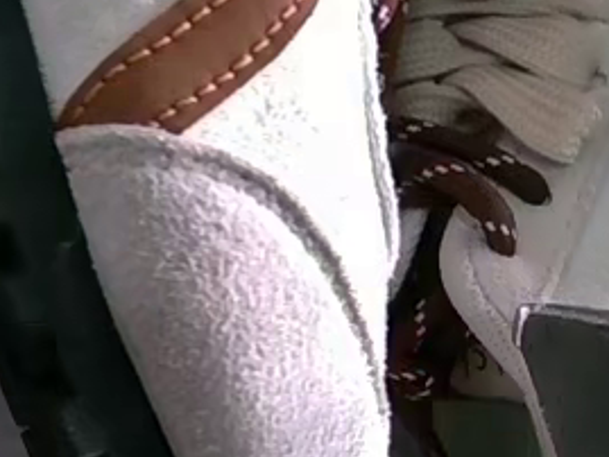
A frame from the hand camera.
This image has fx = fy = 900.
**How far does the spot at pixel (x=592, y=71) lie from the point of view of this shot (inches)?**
about 5.5 in

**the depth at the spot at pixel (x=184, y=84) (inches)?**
about 3.2 in

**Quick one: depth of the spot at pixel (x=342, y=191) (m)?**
about 0.089 m

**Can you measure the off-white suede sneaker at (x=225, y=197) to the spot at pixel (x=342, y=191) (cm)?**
about 1.3 cm

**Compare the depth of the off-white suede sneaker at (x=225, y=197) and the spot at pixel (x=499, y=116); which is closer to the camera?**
the off-white suede sneaker at (x=225, y=197)

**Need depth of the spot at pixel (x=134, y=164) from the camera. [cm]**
about 8.0 cm

